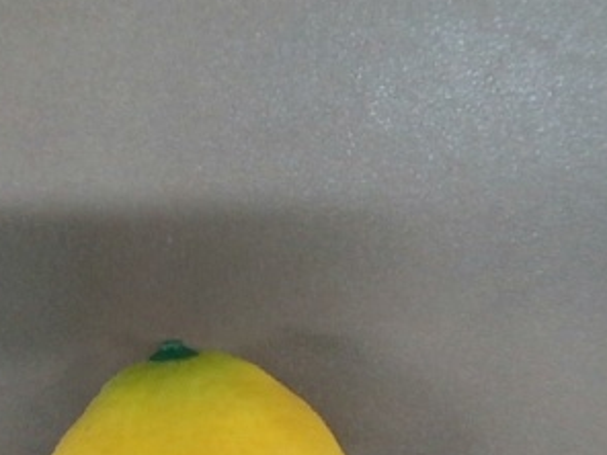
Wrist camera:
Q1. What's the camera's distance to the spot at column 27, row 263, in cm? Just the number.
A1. 16.4

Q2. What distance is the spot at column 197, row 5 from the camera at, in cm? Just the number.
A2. 16.1

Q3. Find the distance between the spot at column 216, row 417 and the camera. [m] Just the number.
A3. 0.122

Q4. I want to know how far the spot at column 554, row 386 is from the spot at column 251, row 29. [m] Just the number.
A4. 0.098

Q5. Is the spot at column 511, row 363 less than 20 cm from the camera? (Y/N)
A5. Y

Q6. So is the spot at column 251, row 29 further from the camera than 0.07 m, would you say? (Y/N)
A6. Y

